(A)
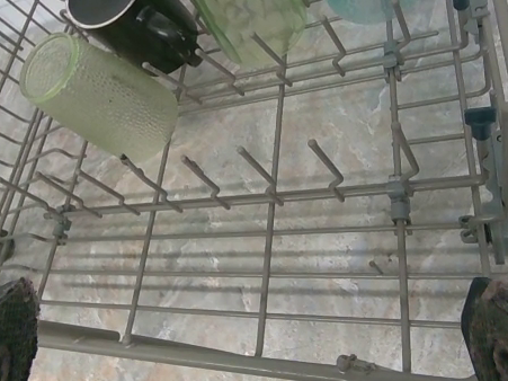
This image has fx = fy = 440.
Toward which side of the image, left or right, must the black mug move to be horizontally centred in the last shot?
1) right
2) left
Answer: 1) right
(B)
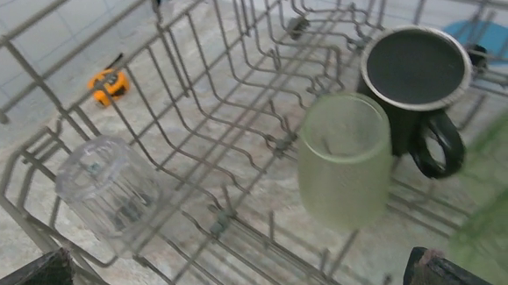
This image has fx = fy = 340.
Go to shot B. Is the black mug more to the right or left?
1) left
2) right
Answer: 2) right
